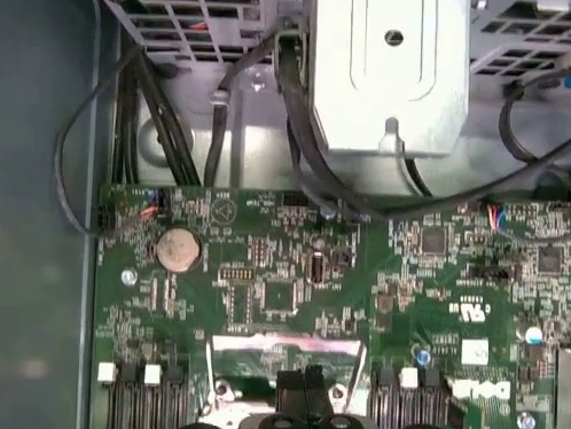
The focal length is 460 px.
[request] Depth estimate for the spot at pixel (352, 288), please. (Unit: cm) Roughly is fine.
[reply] 22 cm.
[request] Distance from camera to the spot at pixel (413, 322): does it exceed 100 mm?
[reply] yes
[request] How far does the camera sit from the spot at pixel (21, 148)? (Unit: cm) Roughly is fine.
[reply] Looks like 15 cm.
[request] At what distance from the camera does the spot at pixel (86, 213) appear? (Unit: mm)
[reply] Roughly 207 mm from the viewpoint.
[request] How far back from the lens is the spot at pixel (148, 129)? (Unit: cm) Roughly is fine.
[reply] 23 cm, roughly.
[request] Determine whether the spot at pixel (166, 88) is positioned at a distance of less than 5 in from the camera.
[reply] no
